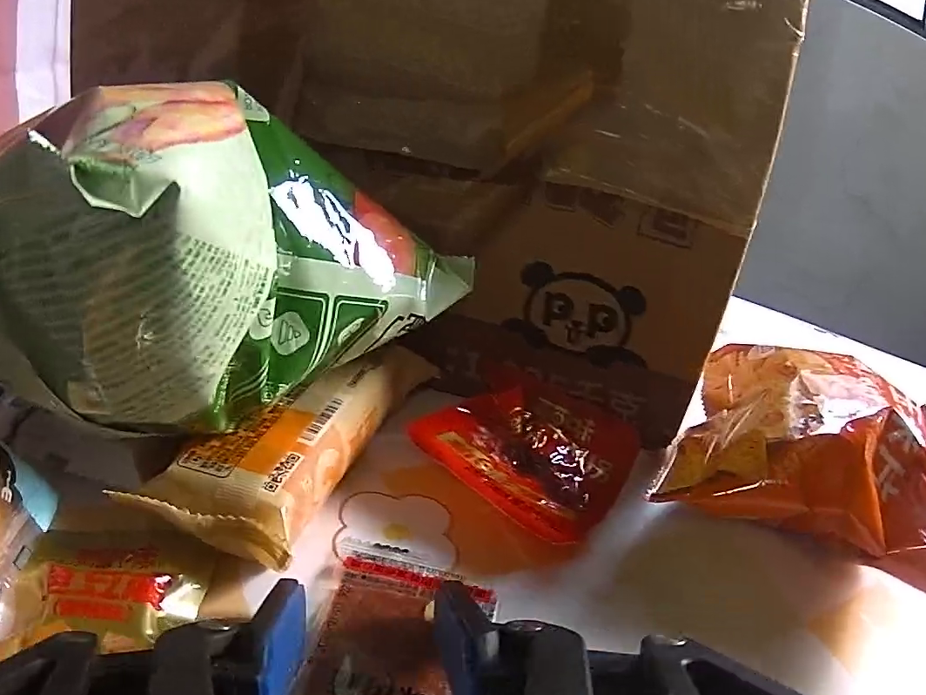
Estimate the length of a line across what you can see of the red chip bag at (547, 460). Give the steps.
Real size ~ 6.7 cm
Opposite edges: (454, 407), (616, 499)
Size in the image = sqrt((616 - 454)**2 + (499 - 407)**2) = 186 px
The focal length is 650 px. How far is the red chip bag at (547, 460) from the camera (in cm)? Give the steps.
Distance = focal length * real size / size in the image = 650 * 6.7 / 186 = 23.4 cm
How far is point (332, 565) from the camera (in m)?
0.187
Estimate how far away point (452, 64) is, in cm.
19.2
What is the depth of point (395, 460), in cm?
22.8
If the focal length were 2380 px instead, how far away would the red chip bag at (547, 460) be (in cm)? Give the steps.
Distance = focal length * real size / size in the image = 2380 * 6.7 / 186 = 85.7 cm
